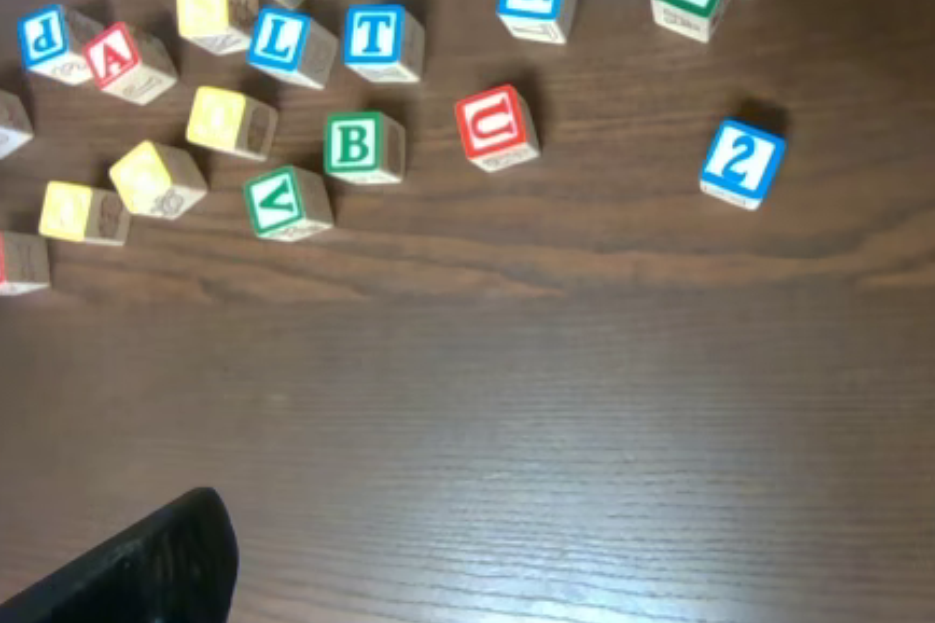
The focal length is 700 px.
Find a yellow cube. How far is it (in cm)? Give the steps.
Position in the image: (231, 128)
Opposite edges: (224, 152), (240, 96)
Size in pixels = √((240 - 224)² + (152 - 96)²) = 58 px
Actual size ≈ 3.0 cm
Distance from the camera = focal length · actual size / size in pixels = 700 · 3.0 / 58 = 36.2 cm
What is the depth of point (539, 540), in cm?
34.7
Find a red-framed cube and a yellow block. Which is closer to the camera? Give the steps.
Red-framed cube: at (498, 139), depth ≈ 33.2 cm
Yellow block: at (67, 199), depth ≈ 37.9 cm
Comparison: 33.2 < 37.9
Answer: red-framed cube
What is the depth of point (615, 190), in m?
0.350
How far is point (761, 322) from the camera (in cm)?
33.3
